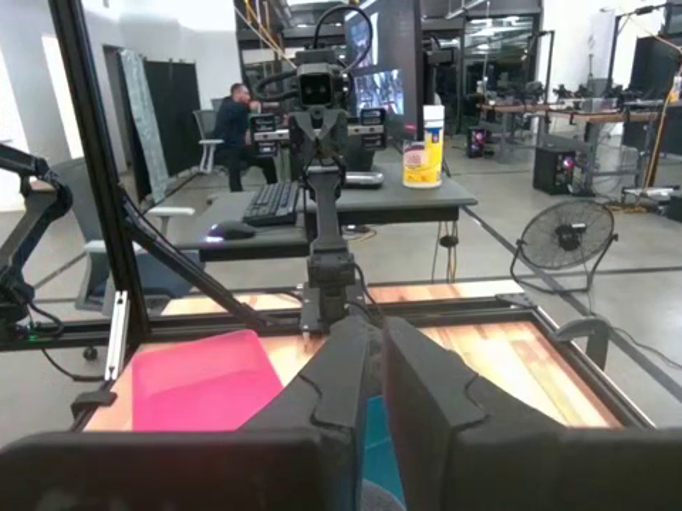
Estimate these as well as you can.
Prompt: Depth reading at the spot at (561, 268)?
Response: 2.82 meters

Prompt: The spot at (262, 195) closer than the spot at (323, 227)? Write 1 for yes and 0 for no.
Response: 0

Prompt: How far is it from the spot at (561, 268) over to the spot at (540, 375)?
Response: 2.37 meters

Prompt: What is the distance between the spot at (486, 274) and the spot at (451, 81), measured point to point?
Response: 3.25 meters

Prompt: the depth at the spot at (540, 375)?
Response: 0.70 meters

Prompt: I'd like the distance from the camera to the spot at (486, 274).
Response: 3.06 meters

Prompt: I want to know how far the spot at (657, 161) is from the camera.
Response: 4.28 meters

